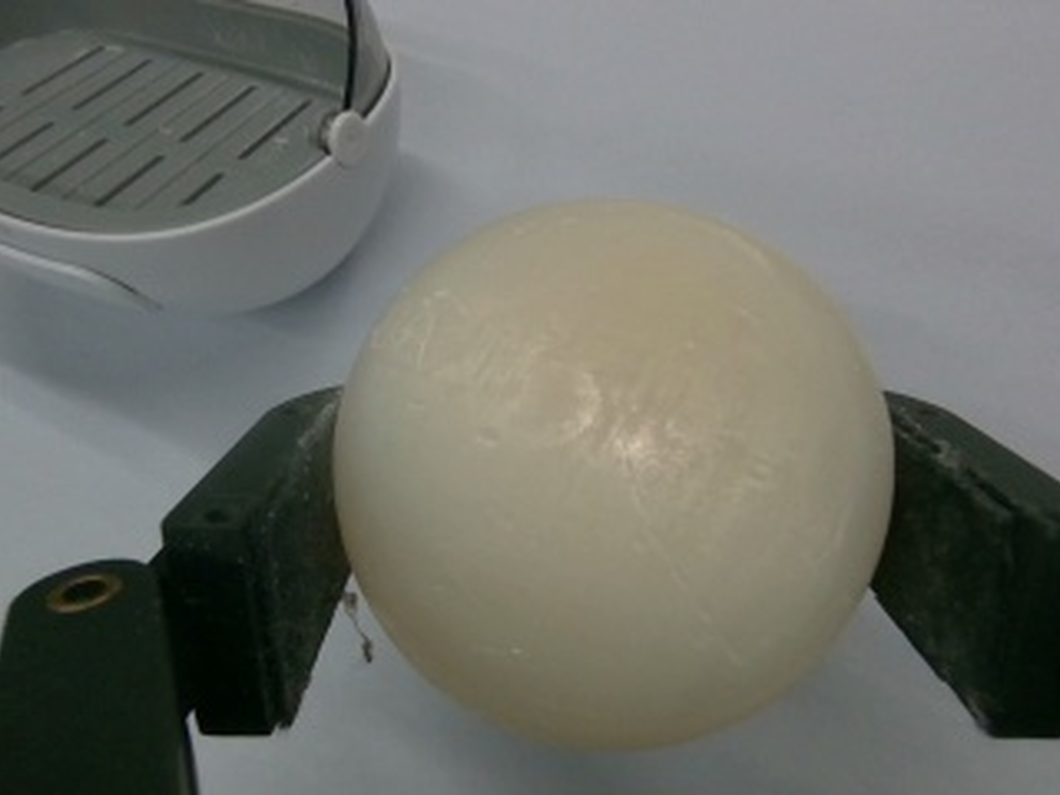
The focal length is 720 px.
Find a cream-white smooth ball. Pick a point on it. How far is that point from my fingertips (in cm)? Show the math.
Where the fingertips would meet: at (599, 439), depth ≈ 11.2 cm
Cream-white smooth ball: at (614, 468), depth ≈ 7.1 cm
Ahead = object depth − fingertip depth = 7.1 − 11.2 = -4.1 cm
Right of the fingertips ≈ -0.2 cm
Down from the fingertips ≈ 0.1 cm
Straight-line distance = √(ahead² + right² + down²) = √((-4.1)² + (-0.2)² + 0.1²) = 4.1 cm
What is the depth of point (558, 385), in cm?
7.4
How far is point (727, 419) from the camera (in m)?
0.07
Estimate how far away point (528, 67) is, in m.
0.20
